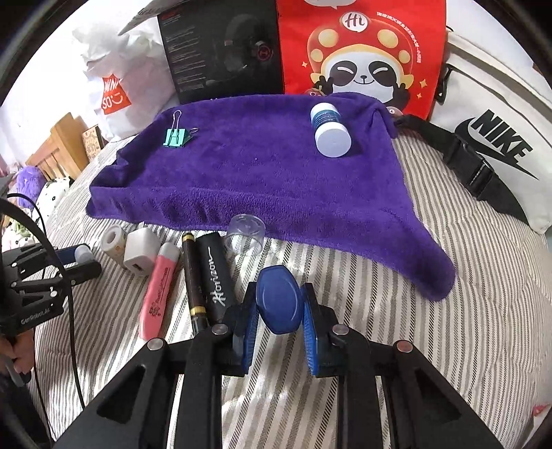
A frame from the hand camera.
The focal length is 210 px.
* **range offset the point at (437, 99) behind the point at (135, 308):** 6.5 centimeters
* **the point at (373, 254) z-depth:** 13.6 centimeters
* **the point at (239, 55) compared to the point at (326, 235), nearer:** the point at (326, 235)
* **camera proximity the point at (457, 289) vs the point at (276, 53):** the point at (457, 289)
* **line length the point at (326, 235) to the point at (437, 99):** 28.7 centimeters
